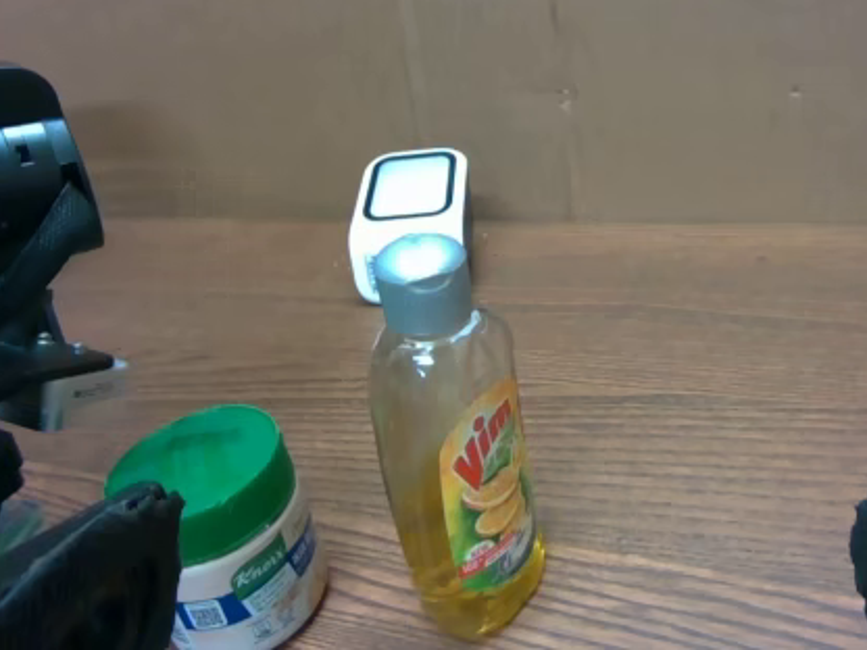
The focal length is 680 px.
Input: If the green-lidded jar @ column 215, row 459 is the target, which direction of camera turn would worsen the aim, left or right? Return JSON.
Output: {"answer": "right"}
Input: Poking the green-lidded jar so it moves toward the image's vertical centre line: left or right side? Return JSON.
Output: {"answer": "left"}
